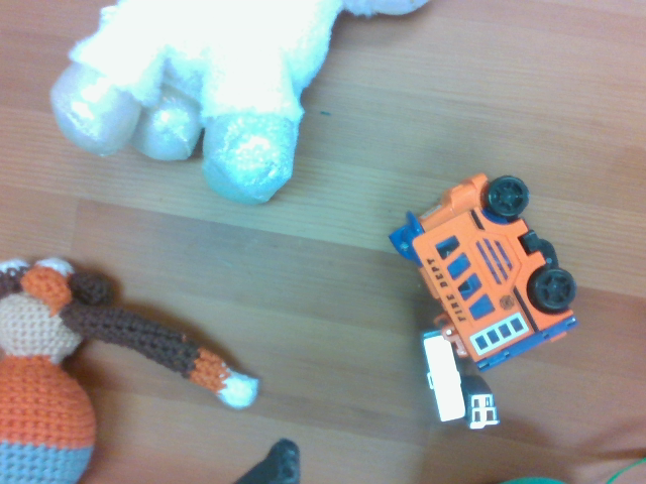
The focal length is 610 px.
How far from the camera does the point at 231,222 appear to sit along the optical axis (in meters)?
0.335

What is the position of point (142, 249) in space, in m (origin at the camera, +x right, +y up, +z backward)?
(-0.099, -0.007, -0.336)

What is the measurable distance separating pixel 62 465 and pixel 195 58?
0.201 metres

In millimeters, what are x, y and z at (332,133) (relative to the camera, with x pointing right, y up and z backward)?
(4, 56, -333)

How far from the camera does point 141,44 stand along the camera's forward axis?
0.862 feet

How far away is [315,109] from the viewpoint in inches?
13.10

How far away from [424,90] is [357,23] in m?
0.050

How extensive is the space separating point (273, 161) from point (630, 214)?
0.194 meters

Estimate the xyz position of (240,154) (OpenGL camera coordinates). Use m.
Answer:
(-0.037, 0.036, -0.269)

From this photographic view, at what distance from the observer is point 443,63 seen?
0.331 m

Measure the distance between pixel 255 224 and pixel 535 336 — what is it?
0.504 ft

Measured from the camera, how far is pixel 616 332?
0.328 metres

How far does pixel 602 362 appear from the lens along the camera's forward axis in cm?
32.8

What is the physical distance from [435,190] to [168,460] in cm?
20.7

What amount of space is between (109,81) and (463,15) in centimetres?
18.6

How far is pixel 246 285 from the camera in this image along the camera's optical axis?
33.3cm

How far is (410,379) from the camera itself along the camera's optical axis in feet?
1.085

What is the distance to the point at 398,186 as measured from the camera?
13.07 inches
